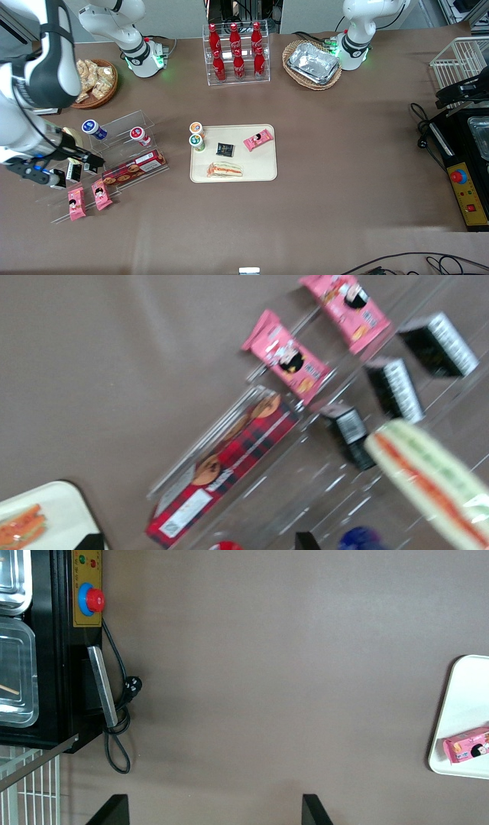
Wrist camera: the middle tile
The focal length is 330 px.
Q: how far left or right do the fingers have to go to be in line with the sandwich near (433, 484)
Reply in plain English.
A: Probably 201 mm right.
Q: how much further forward from the gripper tips to the sandwich near (433, 484)
Reply in plain English.
A: About 139 mm along the axis.
